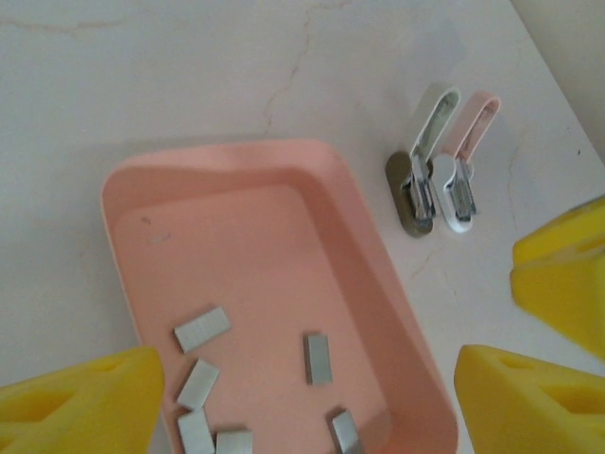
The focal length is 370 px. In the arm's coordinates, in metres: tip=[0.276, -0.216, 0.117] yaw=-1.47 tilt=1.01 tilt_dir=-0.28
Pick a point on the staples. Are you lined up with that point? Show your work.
Staples: at (318, 358)
Spot straight below the gripper: (199, 385)
Offset right in the picture: about 0.064 m
Offset up in the picture: about 0.015 m
Picture right, in the arm's axes = (cos(yaw), sin(yaw)) = (cos(-1.47), sin(-1.47)) = (0.101, -0.995)
Picture up, in the arm's axes = (-sin(yaw), cos(yaw)) = (0.995, 0.101)
Move = offset right * picture right + offset up * picture up = 0.064 * (0.101, -0.995) + 0.015 * (0.995, 0.101) = (0.021, -0.062) m
Goal = tip + move = (0.276, -0.216) + (0.021, -0.062) = (0.297, -0.278) m
Distance to move = sqrt(0.021^2 + (-0.062)^2) = 0.065 m
Lined up (within 0.02 m)? 0.065 >= 0.02, so no
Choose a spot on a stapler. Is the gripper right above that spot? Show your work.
Stapler: at (440, 161)
Spot straight below the gripper: (199, 385)
Offset right in the picture: about 0.180 m
Offset up in the picture: about 0.177 m
Picture right, in the arm's axes = (cos(yaw), sin(yaw)) = (cos(-1.47), sin(-1.47)) = (0.101, -0.995)
Picture up, in the arm's axes = (-sin(yaw), cos(yaw)) = (0.995, 0.101)
Move = offset right * picture right + offset up * picture up = 0.180 * (0.101, -0.995) + 0.177 * (0.995, 0.101) = (0.194, -0.161) m
Goal = tip + move = (0.276, -0.216) + (0.194, -0.161) = (0.470, -0.377) m
Distance to move = sqrt(0.194^2 + (-0.161)^2) = 0.252 m
Lined up (within 0.02 m)? 0.252 >= 0.02, so no
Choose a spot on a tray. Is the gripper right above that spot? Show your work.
Tray: at (373, 274)
Spot straight below the gripper: (199, 385)
Offset right in the picture: about 0.085 m
Offset up in the picture: about 0.059 m
Picture right, in the arm's axes = (cos(yaw), sin(yaw)) = (cos(-1.47), sin(-1.47)) = (0.101, -0.995)
Picture up, in the arm's axes = (-sin(yaw), cos(yaw)) = (0.995, 0.101)
Move = offset right * picture right + offset up * picture up = 0.085 * (0.101, -0.995) + 0.059 * (0.995, 0.101) = (0.067, -0.079) m
Goal = tip + move = (0.276, -0.216) + (0.067, -0.079) = (0.343, -0.295) m
Distance to move = sqrt(0.067^2 + (-0.079)^2) = 0.104 m
Lined up (within 0.02 m)? 0.104 >= 0.02, so no
